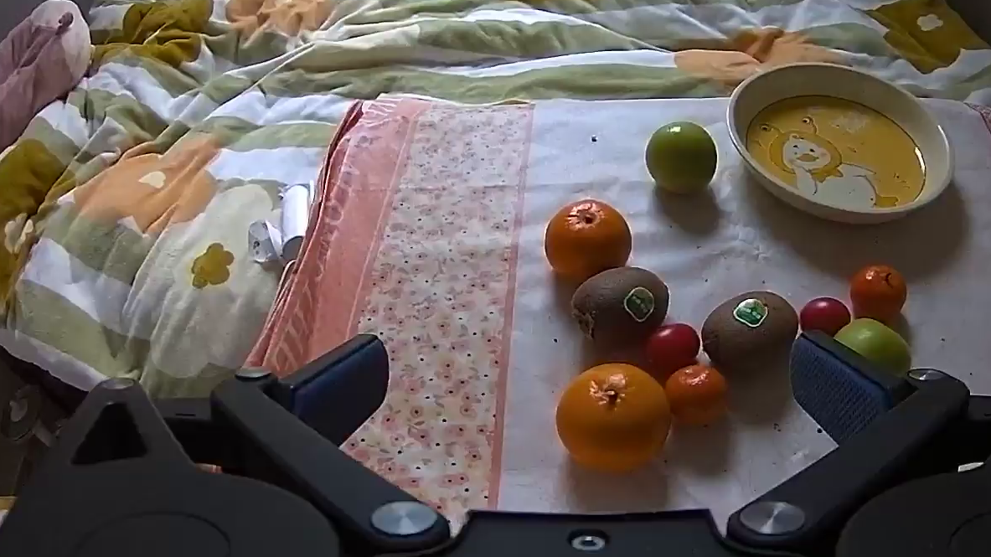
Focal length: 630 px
Query: Give me the depth of the orange located at (614, 419). Give it in inches. Number only.
Result: 12.2
Query: How wide is the orange located at (614, 419), so I know how far to open the claw in inches? Number only.
Result: 2.4
Query: Depth estimate for the green apple located at (865, 332), please. Give it in inches. Number only.
Result: 13.4
